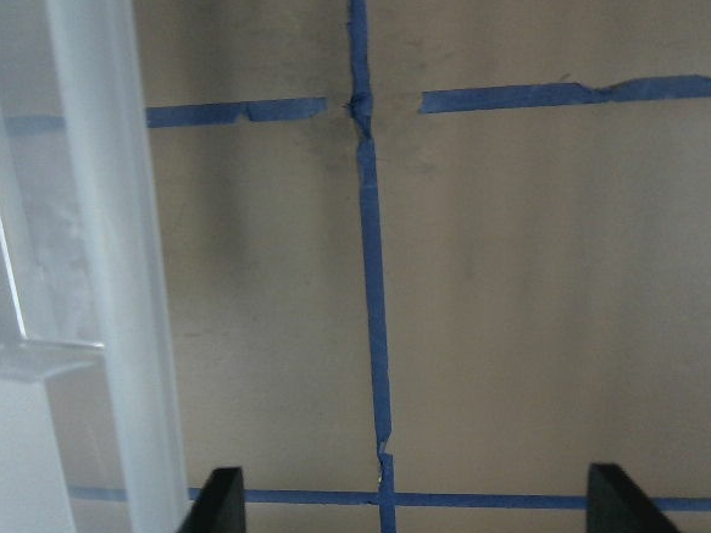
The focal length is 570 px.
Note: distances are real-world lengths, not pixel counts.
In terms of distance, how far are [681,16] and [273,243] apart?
0.219m

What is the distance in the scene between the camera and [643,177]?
0.271 metres

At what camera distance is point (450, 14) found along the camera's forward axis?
0.258 meters

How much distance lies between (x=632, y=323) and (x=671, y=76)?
0.408ft

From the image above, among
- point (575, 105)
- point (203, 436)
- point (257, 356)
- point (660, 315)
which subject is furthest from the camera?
point (203, 436)

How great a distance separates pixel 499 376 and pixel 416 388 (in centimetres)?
4.7

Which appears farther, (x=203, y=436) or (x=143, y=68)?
(x=203, y=436)

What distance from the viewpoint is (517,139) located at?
0.894 feet

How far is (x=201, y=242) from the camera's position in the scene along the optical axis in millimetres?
311

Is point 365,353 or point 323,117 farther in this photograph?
point 365,353

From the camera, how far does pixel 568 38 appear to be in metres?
0.255

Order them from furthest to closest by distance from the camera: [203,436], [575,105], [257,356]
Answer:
1. [203,436]
2. [257,356]
3. [575,105]

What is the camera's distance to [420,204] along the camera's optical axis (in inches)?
11.39

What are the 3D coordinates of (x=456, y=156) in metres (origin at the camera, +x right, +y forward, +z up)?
(0.050, 0.279, 0.054)

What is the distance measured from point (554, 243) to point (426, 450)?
146mm

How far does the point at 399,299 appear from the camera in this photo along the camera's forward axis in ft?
1.011

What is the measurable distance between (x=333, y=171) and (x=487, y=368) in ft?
0.455

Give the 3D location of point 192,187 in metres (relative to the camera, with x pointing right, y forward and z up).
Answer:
(-0.086, 0.301, 0.042)

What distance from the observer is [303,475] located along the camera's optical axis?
357 mm

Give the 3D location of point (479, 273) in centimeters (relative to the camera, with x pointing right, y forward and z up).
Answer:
(6.6, 29.8, -0.4)

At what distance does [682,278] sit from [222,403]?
26.6 cm

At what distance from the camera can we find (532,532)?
0.351 metres

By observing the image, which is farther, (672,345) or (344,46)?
(672,345)
